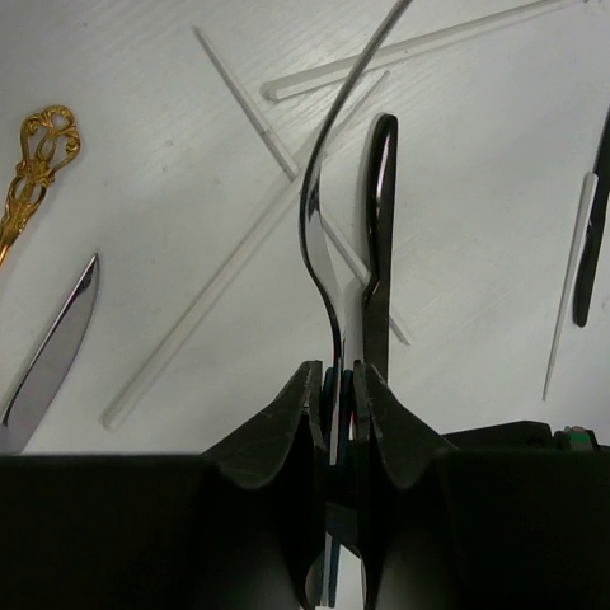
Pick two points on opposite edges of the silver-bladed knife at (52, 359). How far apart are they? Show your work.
Physical size: about 1.7 cm
Edges: (35, 350), (69, 369)
Size in pixels = sqrt((69 - 35)^2 + (369 - 350)^2) = 39 px
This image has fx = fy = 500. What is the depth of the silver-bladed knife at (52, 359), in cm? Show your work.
Depth = focal length * physical size / size in pixels = 500 * 1.7 / 39 = 21.8 cm
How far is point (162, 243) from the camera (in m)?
0.23
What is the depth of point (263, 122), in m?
0.23
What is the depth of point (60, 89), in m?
0.19
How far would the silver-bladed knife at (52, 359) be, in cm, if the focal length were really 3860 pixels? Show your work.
Depth = focal length * physical size / size in pixels = 3860 * 1.7 / 39 = 168.3 cm
